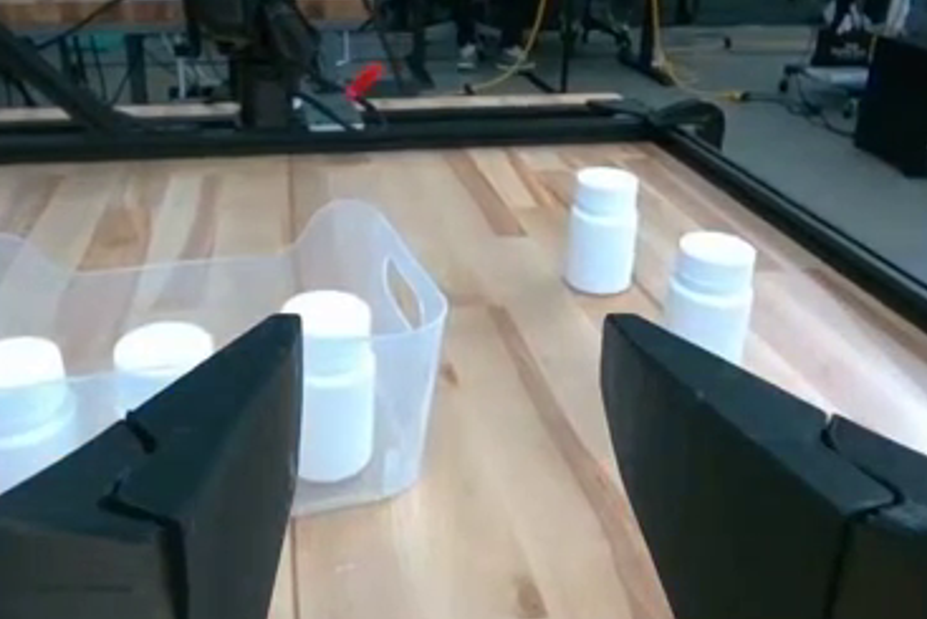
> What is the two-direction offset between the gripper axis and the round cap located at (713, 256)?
14.5 cm right, then 9.8 cm down
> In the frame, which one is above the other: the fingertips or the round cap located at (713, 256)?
the round cap located at (713, 256)
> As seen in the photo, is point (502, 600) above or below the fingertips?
below
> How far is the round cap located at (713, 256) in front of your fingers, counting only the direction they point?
26.8 cm
